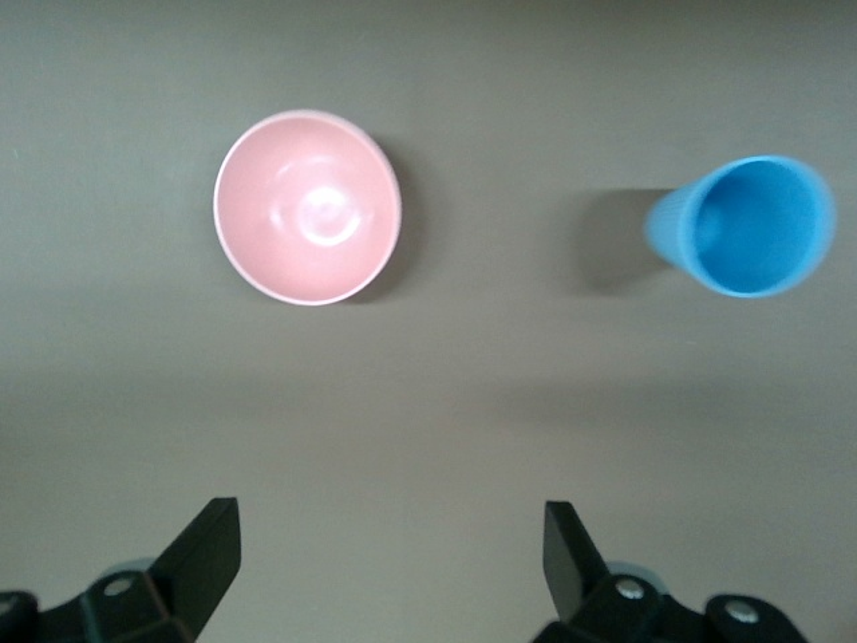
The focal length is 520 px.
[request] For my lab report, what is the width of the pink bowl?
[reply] ~13.6 cm
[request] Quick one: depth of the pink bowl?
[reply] ~40.8 cm
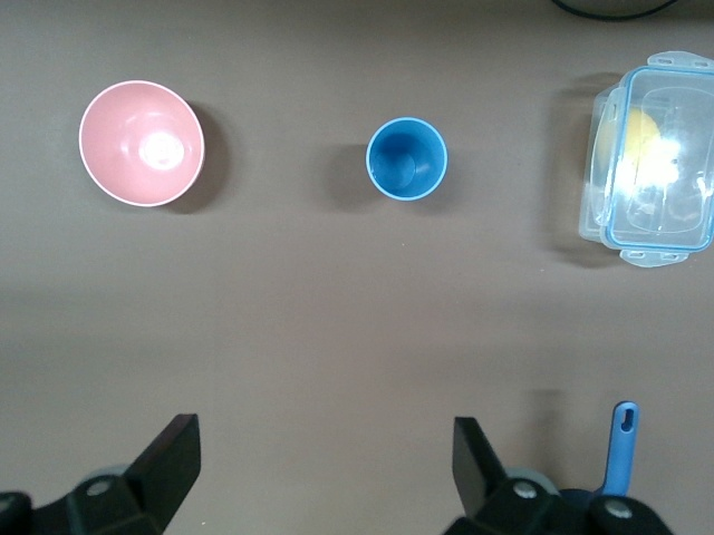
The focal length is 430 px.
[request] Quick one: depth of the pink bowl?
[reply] ~51.0 cm
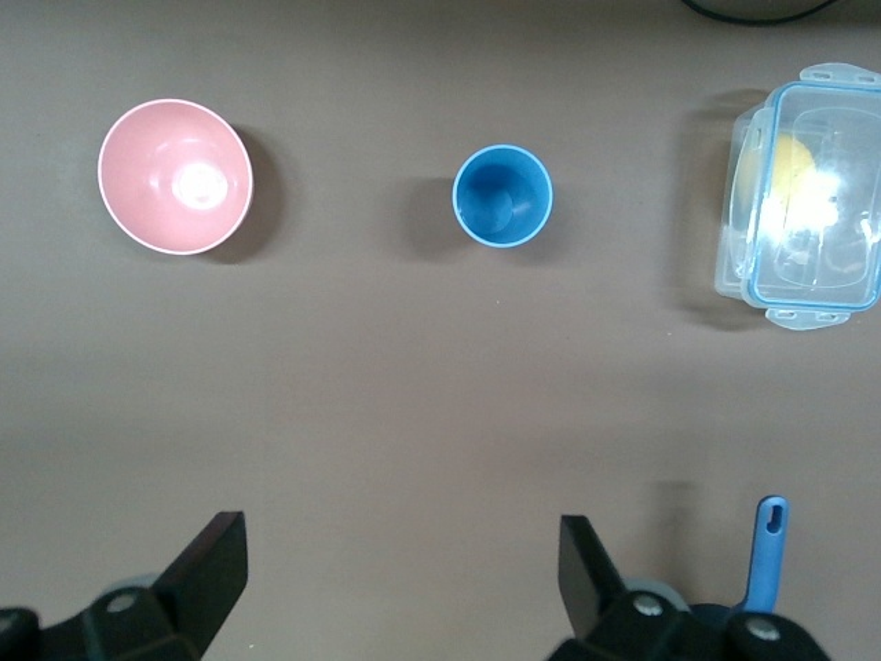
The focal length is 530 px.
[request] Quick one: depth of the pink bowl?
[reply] ~50.9 cm
